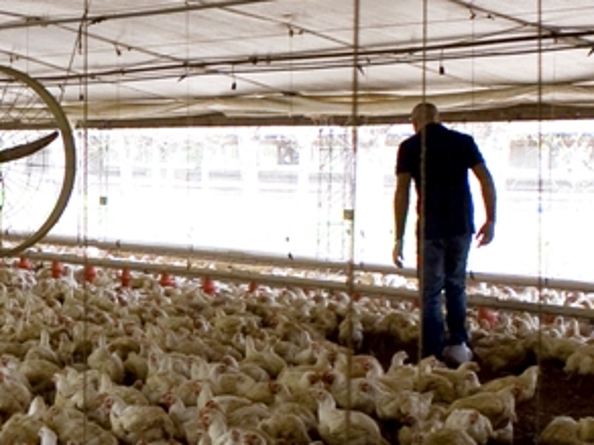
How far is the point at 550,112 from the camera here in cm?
931

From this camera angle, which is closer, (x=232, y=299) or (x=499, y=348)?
(x=499, y=348)

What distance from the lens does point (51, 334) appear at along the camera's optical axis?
7970 millimetres

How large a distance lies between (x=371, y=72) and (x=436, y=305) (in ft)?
15.0

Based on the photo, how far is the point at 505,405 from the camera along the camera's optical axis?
5.56m

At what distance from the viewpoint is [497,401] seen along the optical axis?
18.2 ft

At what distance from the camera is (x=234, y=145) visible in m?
25.6

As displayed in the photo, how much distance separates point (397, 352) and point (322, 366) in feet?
3.67

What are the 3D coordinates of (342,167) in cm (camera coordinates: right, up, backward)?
(68, 82, -1786)

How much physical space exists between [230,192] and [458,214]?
1936 cm

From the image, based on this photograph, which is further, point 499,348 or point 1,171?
point 499,348

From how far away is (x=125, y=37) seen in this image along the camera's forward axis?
1054cm

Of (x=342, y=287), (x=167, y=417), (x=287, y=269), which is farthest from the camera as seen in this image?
(x=287, y=269)

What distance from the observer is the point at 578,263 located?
19.6 m

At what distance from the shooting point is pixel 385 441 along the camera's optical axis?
5.42m

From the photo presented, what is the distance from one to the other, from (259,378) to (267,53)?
4797 millimetres

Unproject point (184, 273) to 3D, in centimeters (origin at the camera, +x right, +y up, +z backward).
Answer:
(-96, -43, -992)

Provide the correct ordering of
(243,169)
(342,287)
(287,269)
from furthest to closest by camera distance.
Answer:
(243,169) → (287,269) → (342,287)

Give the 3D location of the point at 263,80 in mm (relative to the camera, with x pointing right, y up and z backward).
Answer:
(-352, 1462, -12198)

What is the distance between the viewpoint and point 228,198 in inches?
1001

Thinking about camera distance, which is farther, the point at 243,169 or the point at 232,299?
the point at 243,169

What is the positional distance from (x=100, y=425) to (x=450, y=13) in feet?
13.7

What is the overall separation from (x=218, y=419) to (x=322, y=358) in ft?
5.75
